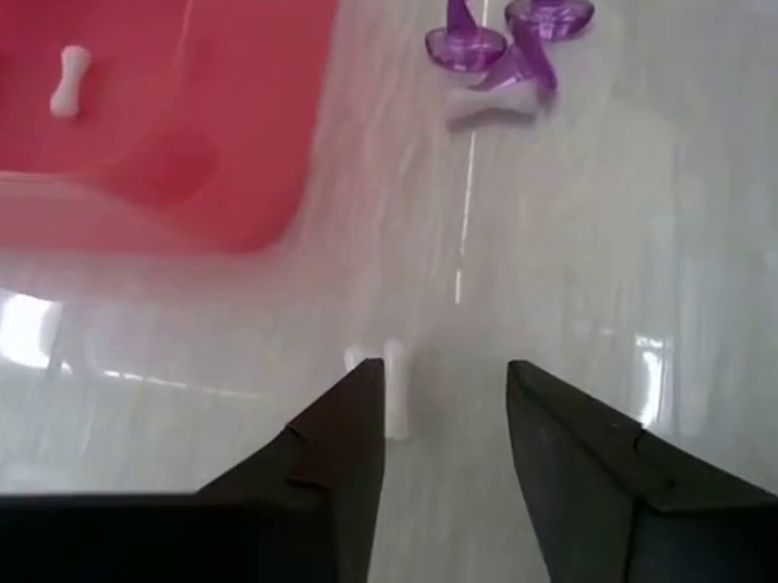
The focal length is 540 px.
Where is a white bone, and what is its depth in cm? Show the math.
Pixel: (75, 53)
Endpoints: (62, 116), (78, 47)
Span in pixels = √((78 − 62)² + (116 − 47)²) = 71 px
Real span ≈ 2.5 cm
Depth = focal length × real span ÷ span in pixels = 540 × 2.5 ÷ 71 = 19.0 cm
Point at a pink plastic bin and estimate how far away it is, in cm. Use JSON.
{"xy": [168, 176], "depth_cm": 10.0}
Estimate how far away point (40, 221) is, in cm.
12.7
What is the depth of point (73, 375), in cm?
16.1
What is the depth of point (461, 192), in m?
0.146
